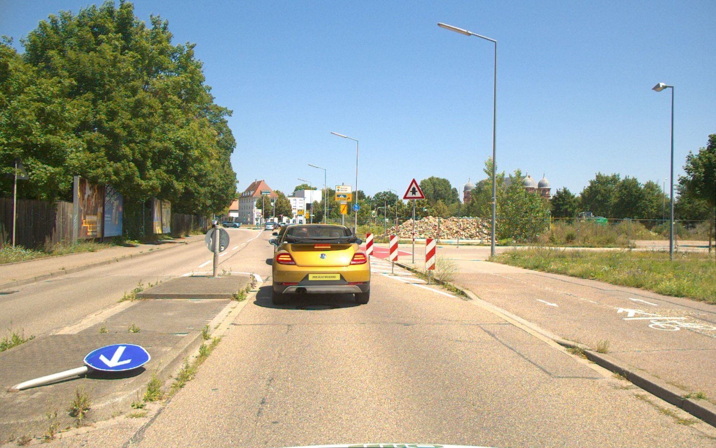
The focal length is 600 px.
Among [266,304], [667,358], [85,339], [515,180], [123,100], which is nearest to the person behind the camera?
[667,358]

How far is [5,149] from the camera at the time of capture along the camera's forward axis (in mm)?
19261

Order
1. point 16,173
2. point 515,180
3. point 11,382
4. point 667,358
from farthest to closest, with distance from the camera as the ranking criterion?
point 515,180, point 16,173, point 667,358, point 11,382

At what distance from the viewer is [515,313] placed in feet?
33.4

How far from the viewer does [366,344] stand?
24.6ft

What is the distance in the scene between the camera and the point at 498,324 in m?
9.06

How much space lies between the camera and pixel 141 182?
2984 centimetres

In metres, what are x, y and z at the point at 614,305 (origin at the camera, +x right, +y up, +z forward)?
(4.34, -1.41, 10.42)

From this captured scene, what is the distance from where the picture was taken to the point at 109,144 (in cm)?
2981

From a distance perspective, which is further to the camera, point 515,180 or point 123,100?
point 515,180

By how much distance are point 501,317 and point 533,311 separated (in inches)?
32.8

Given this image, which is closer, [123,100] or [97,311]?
[97,311]

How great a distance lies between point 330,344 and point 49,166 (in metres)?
17.6

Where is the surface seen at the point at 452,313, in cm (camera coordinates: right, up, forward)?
(148, -148, 1004)

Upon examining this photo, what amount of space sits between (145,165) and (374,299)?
23.2 m

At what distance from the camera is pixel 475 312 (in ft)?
33.1

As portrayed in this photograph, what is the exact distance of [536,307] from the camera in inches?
416

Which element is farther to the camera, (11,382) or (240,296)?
(240,296)

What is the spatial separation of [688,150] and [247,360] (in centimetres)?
3122

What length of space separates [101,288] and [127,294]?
1576mm

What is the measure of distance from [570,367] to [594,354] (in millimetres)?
597

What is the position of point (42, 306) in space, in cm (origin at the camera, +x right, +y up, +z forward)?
(-576, -147, 1080)

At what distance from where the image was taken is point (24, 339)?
24.6 feet
